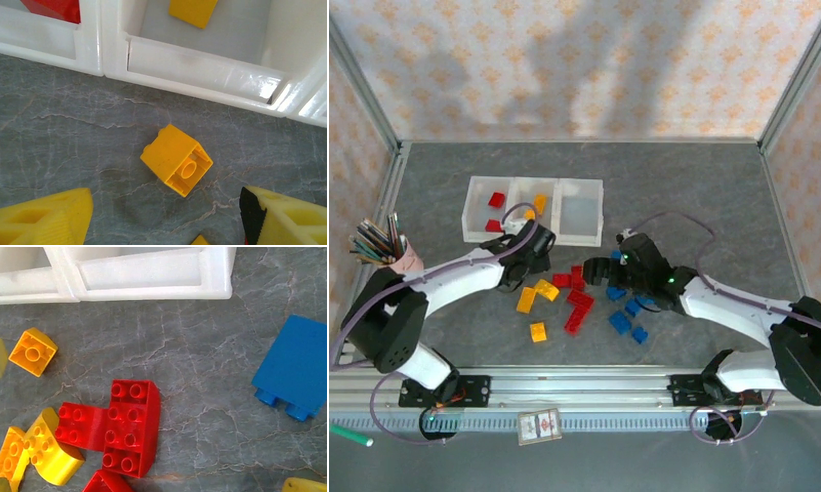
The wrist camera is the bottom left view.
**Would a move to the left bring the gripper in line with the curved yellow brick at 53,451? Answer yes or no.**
yes

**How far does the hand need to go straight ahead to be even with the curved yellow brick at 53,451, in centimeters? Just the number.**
10.1

